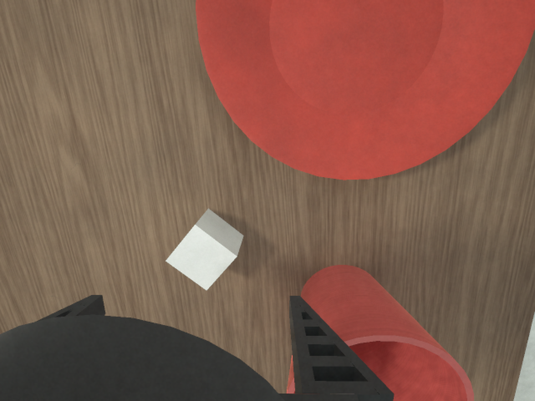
* **forward gripper travel left to the plate at (360,75):** 0.076 metres
* **estimated depth of the block at (206,250):** 0.167 metres
* **the cup at (384,321) relative to gripper:** 0.083 metres to the right, then 0.015 metres down, then 0.010 metres forward
* **planar TCP move to the plate at (360,75):** 0.083 metres to the right, then 0.100 metres up
* **tool tip to the spot at (360,73) along axis:** 0.076 metres
